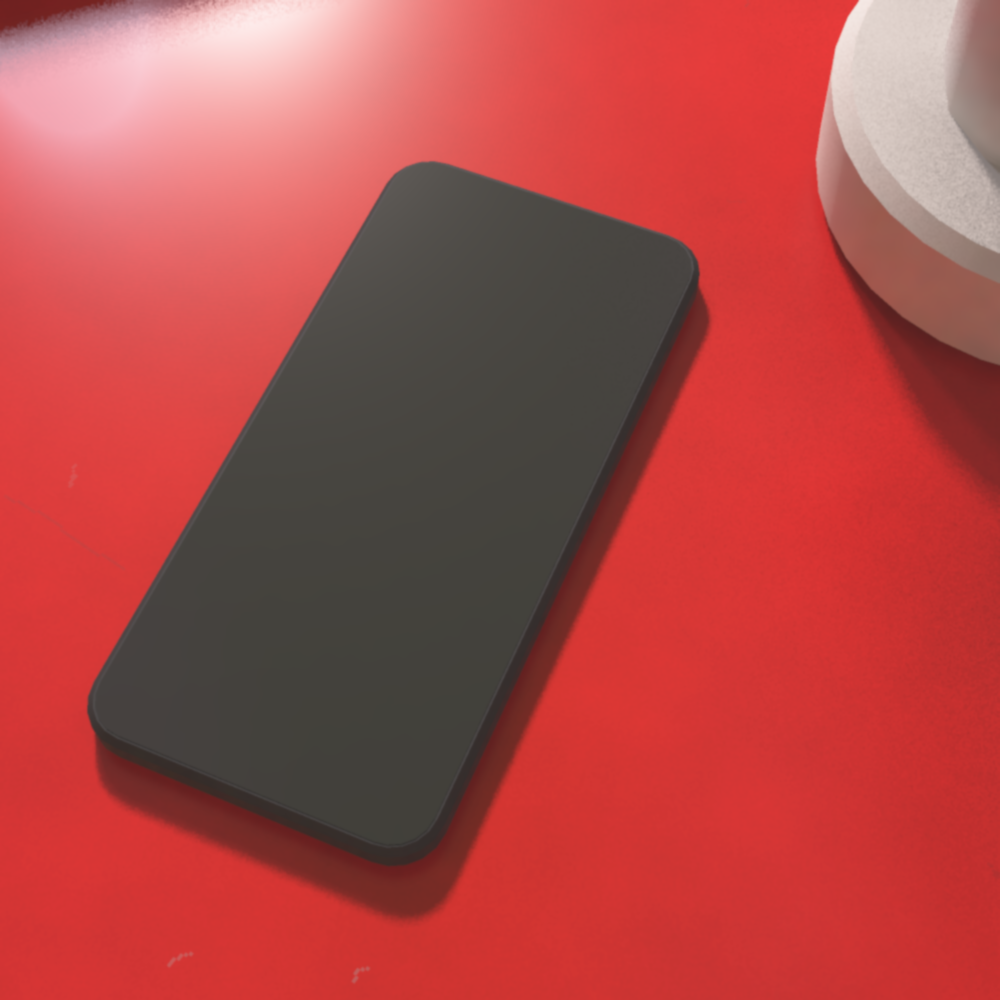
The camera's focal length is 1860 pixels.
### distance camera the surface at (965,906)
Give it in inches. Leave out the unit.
14.0

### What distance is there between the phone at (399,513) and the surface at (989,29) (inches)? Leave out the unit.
6.2

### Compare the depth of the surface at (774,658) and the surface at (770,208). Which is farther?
surface at (770,208)

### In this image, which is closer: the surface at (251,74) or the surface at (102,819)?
surface at (102,819)

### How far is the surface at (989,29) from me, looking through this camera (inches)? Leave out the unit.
15.0

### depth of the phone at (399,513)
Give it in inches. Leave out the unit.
15.4

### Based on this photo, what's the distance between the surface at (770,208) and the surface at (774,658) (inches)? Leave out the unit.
4.6

